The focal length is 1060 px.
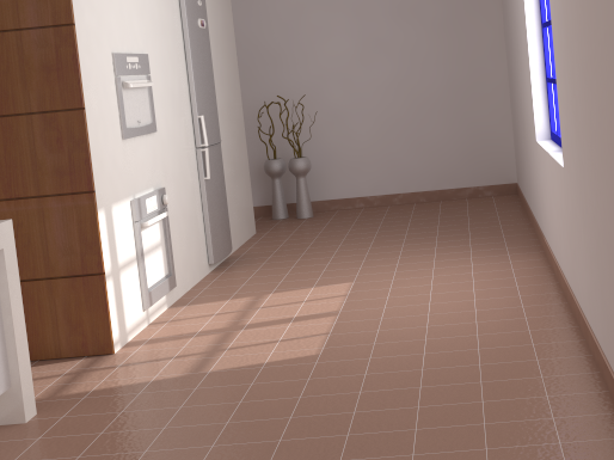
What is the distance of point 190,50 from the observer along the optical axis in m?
7.08

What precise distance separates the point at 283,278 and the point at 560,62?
9.05ft

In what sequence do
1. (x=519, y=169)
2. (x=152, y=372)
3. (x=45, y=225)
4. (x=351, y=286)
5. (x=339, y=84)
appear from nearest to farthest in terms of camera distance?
(x=152, y=372) < (x=45, y=225) < (x=351, y=286) < (x=519, y=169) < (x=339, y=84)

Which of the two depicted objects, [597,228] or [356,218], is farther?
[356,218]

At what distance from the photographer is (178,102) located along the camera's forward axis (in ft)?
22.4

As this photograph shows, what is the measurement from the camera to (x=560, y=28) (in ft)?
14.4

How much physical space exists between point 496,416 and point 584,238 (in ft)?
3.08

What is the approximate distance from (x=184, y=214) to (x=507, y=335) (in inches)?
105

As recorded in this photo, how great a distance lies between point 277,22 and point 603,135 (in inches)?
260

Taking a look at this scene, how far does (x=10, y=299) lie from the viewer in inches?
170

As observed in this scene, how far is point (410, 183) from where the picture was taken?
383 inches

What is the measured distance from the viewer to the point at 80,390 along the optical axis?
4.77 m

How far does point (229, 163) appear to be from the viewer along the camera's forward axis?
8158mm

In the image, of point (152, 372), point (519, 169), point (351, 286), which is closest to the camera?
point (152, 372)

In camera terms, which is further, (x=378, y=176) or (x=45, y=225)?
(x=378, y=176)

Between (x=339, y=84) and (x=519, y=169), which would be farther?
(x=339, y=84)

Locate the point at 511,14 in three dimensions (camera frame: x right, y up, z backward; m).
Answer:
(1.56, 1.65, -7.93)

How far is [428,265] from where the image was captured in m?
6.64

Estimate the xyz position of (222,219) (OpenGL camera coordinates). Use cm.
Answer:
(-58, 8, -750)

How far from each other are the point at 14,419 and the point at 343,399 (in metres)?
1.31

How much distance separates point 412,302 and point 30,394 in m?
2.08

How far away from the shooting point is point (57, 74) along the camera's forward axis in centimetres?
515

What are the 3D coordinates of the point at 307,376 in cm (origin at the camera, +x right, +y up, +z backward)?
(1, -61, -452)
